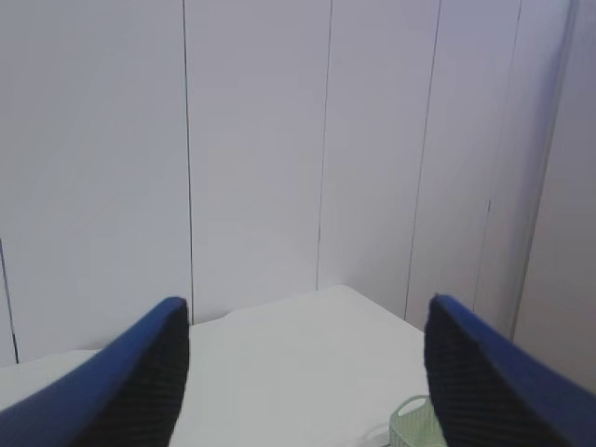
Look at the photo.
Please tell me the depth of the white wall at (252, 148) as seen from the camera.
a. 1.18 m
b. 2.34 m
a. 1.18 m

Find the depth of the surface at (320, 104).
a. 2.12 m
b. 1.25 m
b. 1.25 m

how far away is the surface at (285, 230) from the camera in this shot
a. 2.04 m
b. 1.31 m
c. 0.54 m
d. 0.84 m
b. 1.31 m

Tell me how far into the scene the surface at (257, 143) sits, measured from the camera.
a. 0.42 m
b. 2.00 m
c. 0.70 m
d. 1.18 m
d. 1.18 m

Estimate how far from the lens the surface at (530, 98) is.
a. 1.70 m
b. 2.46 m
a. 1.70 m

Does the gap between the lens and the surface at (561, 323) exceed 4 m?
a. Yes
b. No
b. No

